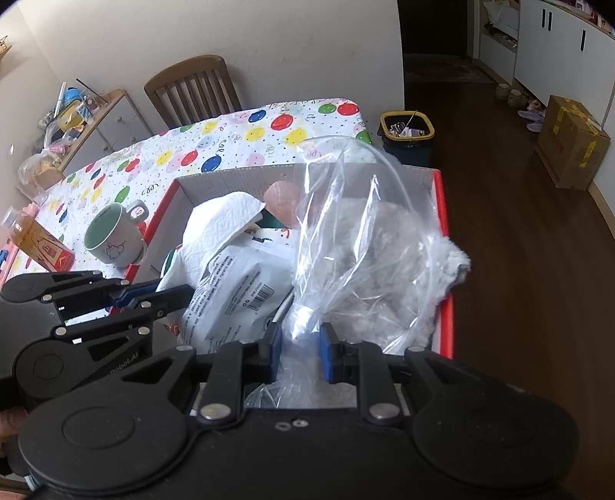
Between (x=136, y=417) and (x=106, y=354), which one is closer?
(x=136, y=417)

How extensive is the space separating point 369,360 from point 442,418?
34 millimetres

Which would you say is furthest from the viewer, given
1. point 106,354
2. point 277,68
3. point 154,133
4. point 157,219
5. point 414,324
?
point 154,133

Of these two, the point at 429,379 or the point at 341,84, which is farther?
the point at 341,84

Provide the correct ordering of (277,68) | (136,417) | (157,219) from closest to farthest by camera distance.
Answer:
(136,417), (157,219), (277,68)

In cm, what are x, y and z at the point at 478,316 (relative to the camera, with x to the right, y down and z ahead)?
(63.8, 19.8, 89.4)

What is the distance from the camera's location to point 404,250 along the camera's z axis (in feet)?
0.526

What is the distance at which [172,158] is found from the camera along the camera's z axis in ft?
1.745

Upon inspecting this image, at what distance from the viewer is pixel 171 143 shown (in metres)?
0.568

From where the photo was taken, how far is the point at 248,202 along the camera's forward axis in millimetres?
215

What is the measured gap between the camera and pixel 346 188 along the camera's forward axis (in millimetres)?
173

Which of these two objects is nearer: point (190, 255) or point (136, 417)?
point (136, 417)

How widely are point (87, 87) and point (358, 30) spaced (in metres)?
1.321

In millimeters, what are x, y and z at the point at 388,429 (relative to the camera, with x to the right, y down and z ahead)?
(18, 35, 51)

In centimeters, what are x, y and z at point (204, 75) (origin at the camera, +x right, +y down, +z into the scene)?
(-42.6, -80.6, 100.6)

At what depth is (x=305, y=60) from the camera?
39.20 inches

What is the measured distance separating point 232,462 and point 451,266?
0.515ft

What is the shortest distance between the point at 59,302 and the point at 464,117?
2.047 m

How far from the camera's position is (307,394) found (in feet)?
0.455

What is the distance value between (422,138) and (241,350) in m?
1.241

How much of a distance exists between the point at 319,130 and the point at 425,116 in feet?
3.159

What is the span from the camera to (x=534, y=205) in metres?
1.052

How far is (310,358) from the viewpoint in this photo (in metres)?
0.139
